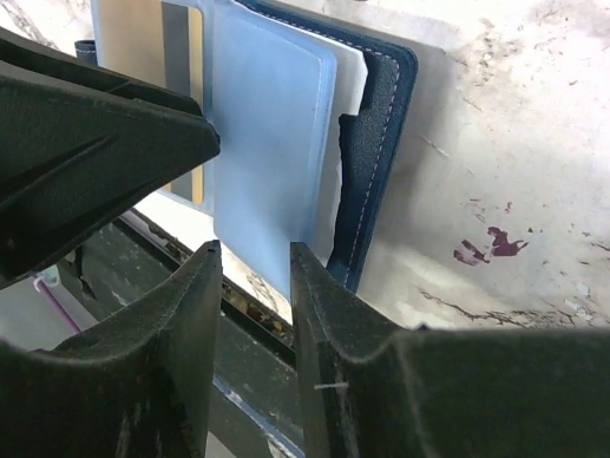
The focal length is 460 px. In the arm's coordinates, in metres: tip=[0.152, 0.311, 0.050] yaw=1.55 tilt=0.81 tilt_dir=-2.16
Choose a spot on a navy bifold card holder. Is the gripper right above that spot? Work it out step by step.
Navy bifold card holder: pixel (305, 95)
Where the gripper would land: (288, 231)
Offset right in the image ~ 0.007 m
Offset up in the image ~ 0.049 m
Image right, in the arm's axes = (cos(yaw), sin(yaw)) = (cos(1.55), sin(1.55)) = (0.021, 1.000)
Image up, in the arm's axes = (-sin(yaw), cos(yaw)) = (-1.000, 0.021)
Move = offset right * image right + offset up * image up = 0.007 * (0.021, 1.000) + 0.049 * (-1.000, 0.021) = (-0.049, 0.008) m
Target = tip + move = (0.152, 0.311) + (-0.049, 0.008) = (0.103, 0.319) m
Length of the move = sqrt((-0.049)**2 + 0.008**2) = 0.050 m
Lined up (within 0.02 m)? 0.050 >= 0.02, so no
